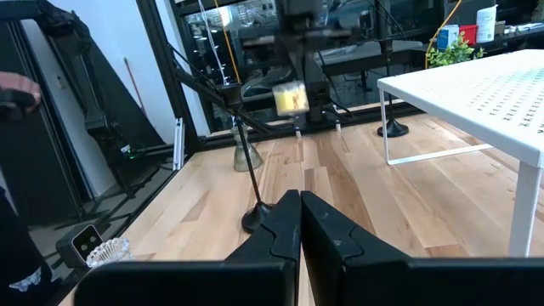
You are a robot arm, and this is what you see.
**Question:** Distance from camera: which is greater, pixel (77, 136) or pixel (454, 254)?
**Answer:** pixel (77, 136)

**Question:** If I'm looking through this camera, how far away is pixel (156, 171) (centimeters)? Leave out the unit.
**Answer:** 74.6

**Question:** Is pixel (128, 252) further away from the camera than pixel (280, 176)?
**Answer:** Nope.

